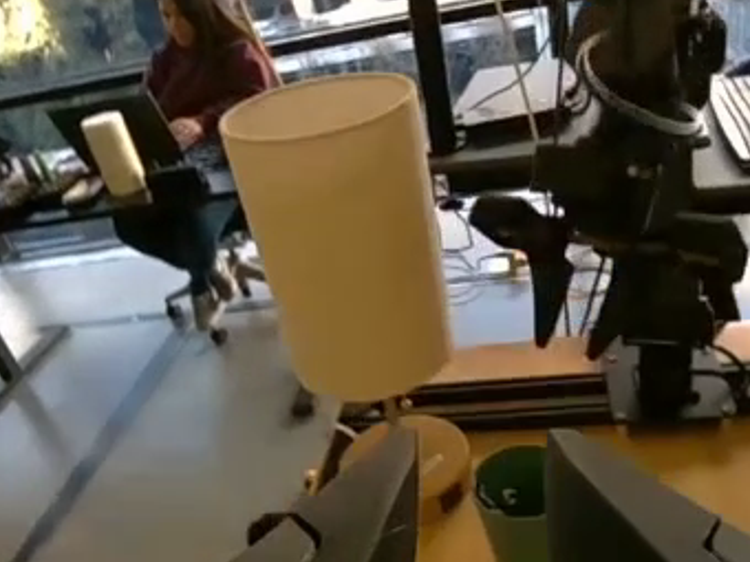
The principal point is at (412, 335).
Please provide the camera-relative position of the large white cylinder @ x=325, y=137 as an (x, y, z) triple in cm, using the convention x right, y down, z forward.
(-6.1, -13.7, 49.5)
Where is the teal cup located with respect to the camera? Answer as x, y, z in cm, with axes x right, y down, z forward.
(8.3, 11.5, 60.7)
